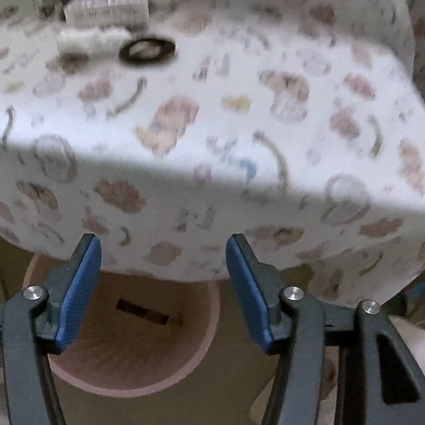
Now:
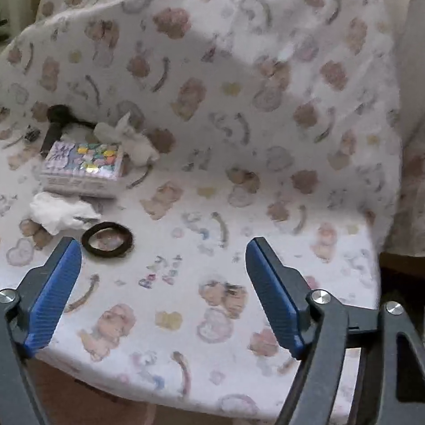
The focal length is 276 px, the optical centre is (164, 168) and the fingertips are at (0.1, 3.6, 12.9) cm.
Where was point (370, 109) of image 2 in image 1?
out of view
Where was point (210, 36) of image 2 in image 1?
out of view
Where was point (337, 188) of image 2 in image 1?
[356, 20]
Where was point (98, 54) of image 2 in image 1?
out of view
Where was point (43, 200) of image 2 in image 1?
[71, 32]
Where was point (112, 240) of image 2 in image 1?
[152, 49]
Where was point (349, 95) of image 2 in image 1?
out of view
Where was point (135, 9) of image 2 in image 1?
out of view
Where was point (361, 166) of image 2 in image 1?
out of view
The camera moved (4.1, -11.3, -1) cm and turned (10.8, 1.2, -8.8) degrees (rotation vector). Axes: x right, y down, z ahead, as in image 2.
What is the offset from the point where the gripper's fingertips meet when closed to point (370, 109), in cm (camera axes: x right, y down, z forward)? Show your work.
Same point in image 1: out of view, so can't triangulate
Depth by eye ≈ 22.8 cm
Right of the camera ≈ 21.9 cm
Down from the camera ≈ -6.2 cm
From the fingertips = (right, down, depth) - fingertips = (21.9, -6.2, 22.8) - (0.1, 3.6, 12.9) = (21.8, -9.8, 9.9) cm
Between the fingers? no
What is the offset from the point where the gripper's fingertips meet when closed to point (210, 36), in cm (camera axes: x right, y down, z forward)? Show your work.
Same point in image 1: out of view, so can't triangulate
Depth by eye ≈ 22.1 cm
Right of the camera ≈ 4.0 cm
Down from the camera ≈ -11.6 cm
From the fingertips = (right, down, depth) - fingertips = (4.0, -11.6, 22.1) - (0.1, 3.6, 12.9) = (3.9, -15.2, 9.2) cm
Between the fingers? no
